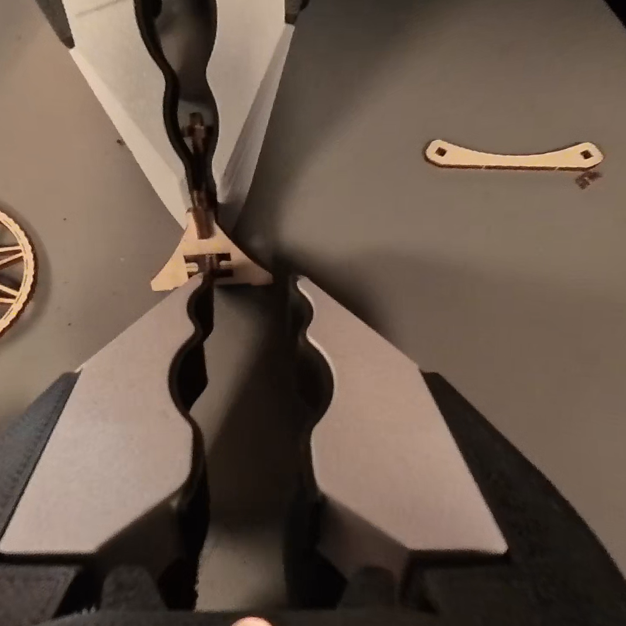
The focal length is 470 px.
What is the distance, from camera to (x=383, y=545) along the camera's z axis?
2.58 inches

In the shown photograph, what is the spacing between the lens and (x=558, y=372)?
0.499ft

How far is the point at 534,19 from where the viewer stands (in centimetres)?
19.8

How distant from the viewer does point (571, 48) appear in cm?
19.3

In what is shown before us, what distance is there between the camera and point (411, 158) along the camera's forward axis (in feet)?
0.575

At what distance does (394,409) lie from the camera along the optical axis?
0.290ft

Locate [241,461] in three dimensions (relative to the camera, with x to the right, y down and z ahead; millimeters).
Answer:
(-22, 45, 138)

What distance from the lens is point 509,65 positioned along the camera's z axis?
0.190 meters

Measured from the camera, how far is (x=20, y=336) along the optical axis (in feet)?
0.479

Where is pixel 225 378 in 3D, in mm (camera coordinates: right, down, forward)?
(-29, 21, 146)

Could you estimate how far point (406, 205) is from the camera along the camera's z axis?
0.169 m

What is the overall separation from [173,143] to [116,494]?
102 millimetres

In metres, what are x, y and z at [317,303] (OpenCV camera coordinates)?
(0.000, -0.002, 0.119)

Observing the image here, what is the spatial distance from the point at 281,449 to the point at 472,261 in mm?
87
